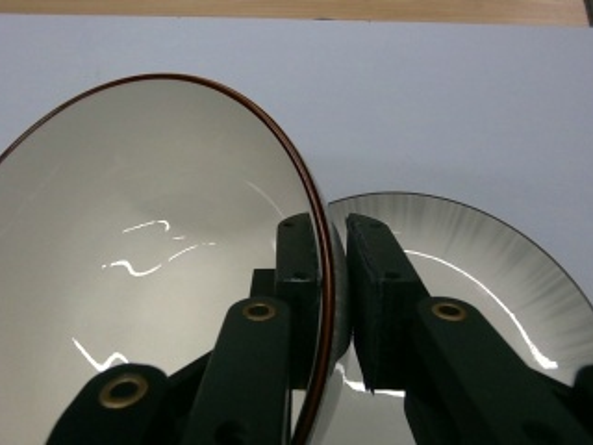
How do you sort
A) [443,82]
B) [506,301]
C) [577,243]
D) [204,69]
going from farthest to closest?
[204,69]
[443,82]
[577,243]
[506,301]

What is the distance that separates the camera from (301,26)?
1.258 feet

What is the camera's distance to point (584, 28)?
33.3cm

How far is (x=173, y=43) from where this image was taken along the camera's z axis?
39.6 cm

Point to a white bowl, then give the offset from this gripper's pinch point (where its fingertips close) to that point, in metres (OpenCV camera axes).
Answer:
(125, 269), offset (-0.080, 0.013, 0.055)

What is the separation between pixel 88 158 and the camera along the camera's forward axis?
150 millimetres

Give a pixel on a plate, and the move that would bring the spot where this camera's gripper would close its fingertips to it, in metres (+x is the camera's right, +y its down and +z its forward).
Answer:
(497, 269), offset (0.099, 0.019, 0.102)

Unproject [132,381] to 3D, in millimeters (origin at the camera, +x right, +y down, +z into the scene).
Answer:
(-23, 22, 56)

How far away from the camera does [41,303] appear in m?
0.15

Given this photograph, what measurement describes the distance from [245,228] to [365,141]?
163 millimetres

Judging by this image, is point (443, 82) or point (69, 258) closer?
point (69, 258)

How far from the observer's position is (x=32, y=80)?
1.285 feet

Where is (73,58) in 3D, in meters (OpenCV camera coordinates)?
(-0.226, -0.166, 0.403)

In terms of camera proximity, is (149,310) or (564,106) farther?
(564,106)

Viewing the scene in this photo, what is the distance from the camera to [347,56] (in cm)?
35.0

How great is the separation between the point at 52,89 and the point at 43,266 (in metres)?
0.30

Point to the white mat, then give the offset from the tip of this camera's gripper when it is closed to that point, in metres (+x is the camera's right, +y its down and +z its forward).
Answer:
[460, 102], offset (0.115, -0.096, 0.190)

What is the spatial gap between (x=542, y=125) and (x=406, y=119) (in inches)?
3.64

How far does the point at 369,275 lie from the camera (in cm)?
7.9

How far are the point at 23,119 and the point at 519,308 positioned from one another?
415mm
